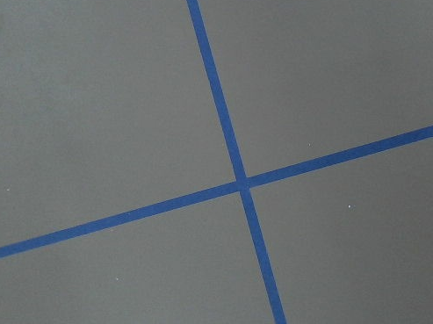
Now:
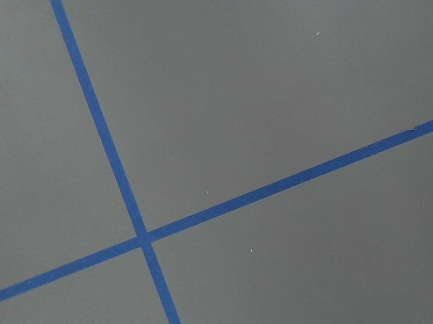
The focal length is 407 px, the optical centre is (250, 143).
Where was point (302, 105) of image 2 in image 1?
[415, 65]
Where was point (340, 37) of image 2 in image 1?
out of view
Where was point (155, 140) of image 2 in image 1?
[262, 87]
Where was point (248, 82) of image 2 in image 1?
[362, 37]
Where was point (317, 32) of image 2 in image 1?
out of view
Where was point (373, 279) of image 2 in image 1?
out of view
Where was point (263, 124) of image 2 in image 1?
[373, 80]
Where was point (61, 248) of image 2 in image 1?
[162, 185]
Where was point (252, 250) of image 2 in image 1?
[350, 206]
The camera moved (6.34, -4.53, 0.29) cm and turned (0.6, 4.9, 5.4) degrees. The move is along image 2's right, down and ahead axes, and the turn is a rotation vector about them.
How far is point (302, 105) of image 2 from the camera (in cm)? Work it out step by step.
In image 1: (415, 65)
Lens distortion: small
Without the rotation = (415, 65) rotated by (-0.6, -4.9, -5.4) degrees = (368, 59)
Disparity in x = 368 - 302 = 66 px
Pixels from centre = 368 - 250 = 118 px
Depth = (focal length * move right - pixels from centre * move ahead) / disparity = (407 * 6.34 - 118 * 0.29) / 66 = (2580.38 - 34.22) / 66 = 2546.16 / 66 = 38.6 cm
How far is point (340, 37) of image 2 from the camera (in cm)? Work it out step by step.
In image 1: out of view, so can't triangulate
Depth: about 38.9 cm
